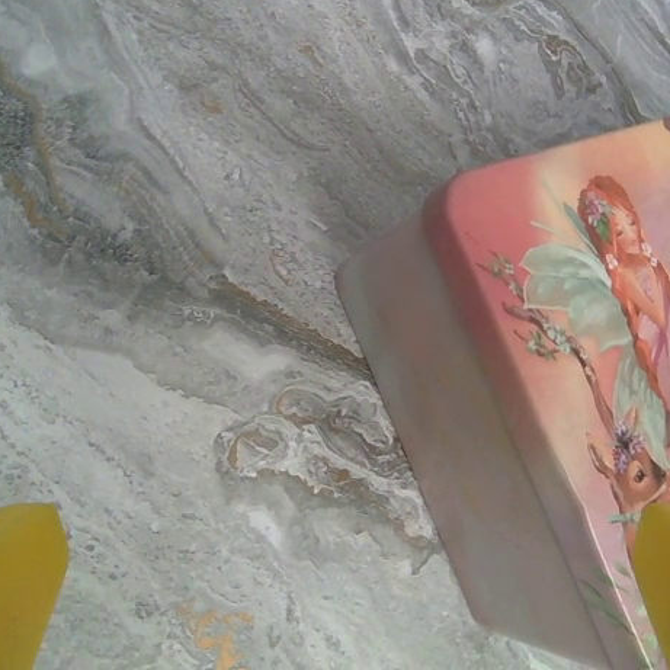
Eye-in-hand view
How far am I from the box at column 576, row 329, measured at the fingertips?
approximately 12.5 cm
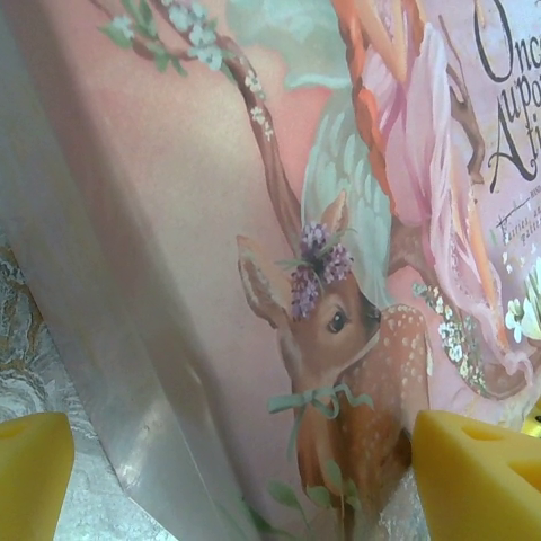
How far am I from the box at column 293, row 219, measured at the fingertips?
approximately 4.8 cm
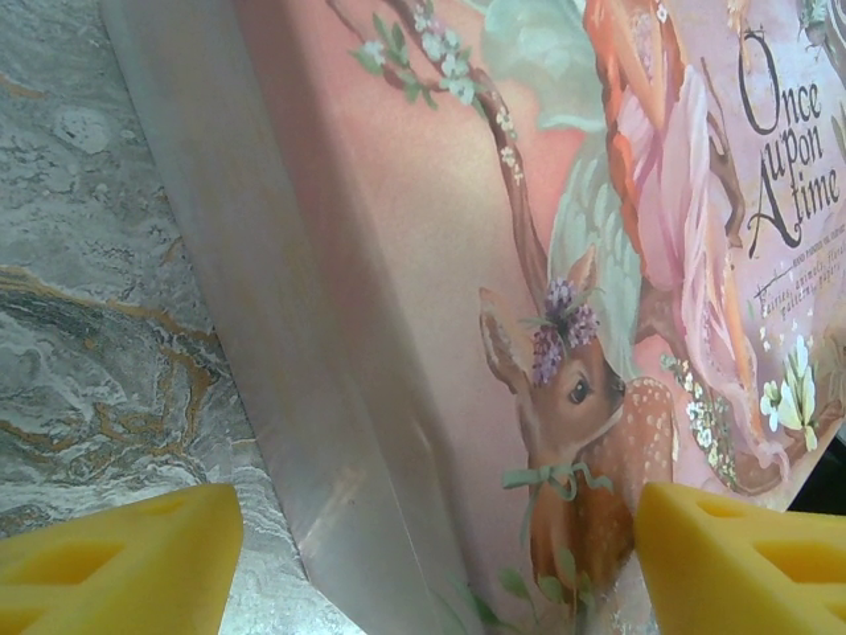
How far am I from the box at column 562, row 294, measured at the fingertips?
approximately 4.5 cm
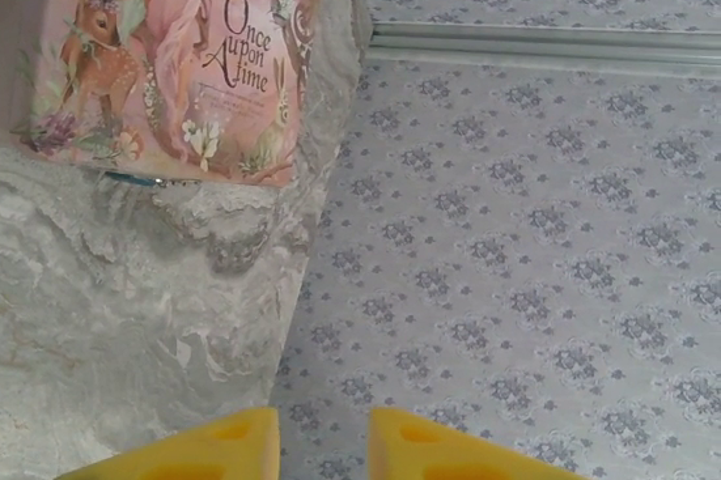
How far am I from the pink illustrated box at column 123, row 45, measured at the fingertips?
approximately 22.3 cm
